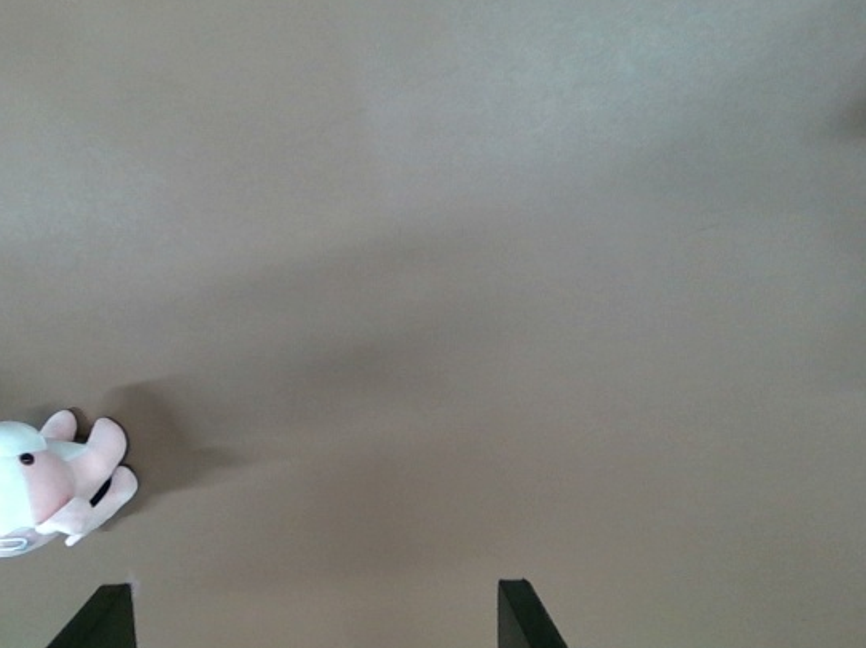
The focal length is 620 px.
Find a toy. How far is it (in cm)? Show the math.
Pixel: (19, 486)
Edge pixels: (11, 421), (35, 548)
Apparent size = √((35 - 11)² + (548 - 421)²) = 129 px
Physical size ≈ 11.1 cm
Distance = focal length × physical size / apparent size = 620 × 11.1 / 129 = 53.3 cm
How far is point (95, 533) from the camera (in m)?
0.683
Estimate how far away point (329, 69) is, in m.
0.487
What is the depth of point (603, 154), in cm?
47.0
